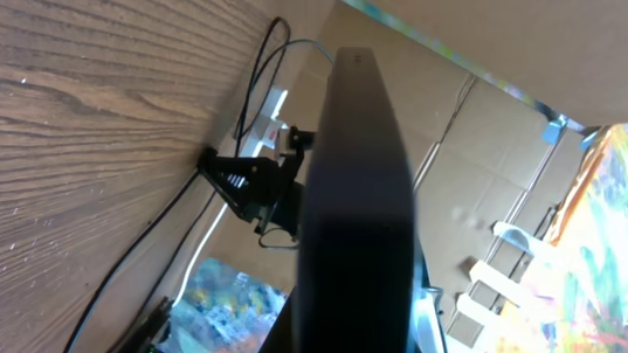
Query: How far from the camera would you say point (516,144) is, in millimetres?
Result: 1083 mm
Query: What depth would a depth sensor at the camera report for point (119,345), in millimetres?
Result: 521 mm
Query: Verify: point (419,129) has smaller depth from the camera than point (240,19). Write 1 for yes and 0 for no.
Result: 0
